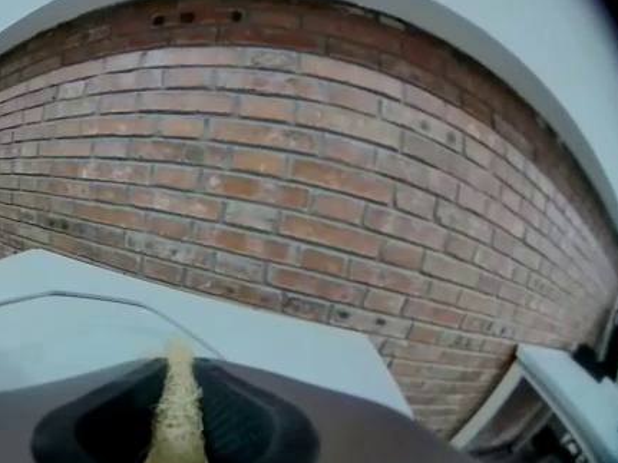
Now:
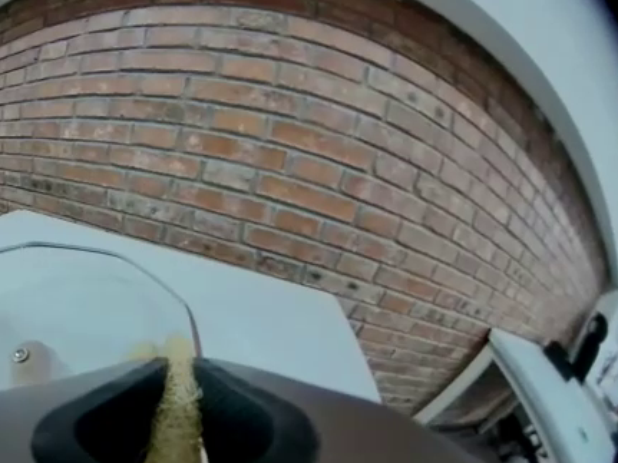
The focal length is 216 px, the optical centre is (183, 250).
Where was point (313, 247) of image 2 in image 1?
[339, 285]
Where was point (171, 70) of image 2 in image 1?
[190, 112]
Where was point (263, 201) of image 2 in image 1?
[287, 241]
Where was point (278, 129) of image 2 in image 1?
[299, 168]
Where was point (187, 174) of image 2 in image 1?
[208, 215]
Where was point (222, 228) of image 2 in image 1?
[246, 270]
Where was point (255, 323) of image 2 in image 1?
[292, 374]
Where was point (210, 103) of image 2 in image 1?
[229, 144]
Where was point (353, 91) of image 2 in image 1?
[369, 124]
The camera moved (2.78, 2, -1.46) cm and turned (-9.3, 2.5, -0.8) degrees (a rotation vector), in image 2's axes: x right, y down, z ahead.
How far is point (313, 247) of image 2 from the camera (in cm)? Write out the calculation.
In image 1: (339, 285)
Lens distortion: too large to triangulate
Depth ≈ 46.0 cm
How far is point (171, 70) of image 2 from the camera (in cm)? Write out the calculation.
In image 1: (190, 112)
Lens distortion: too large to triangulate
Depth ≈ 39.5 cm
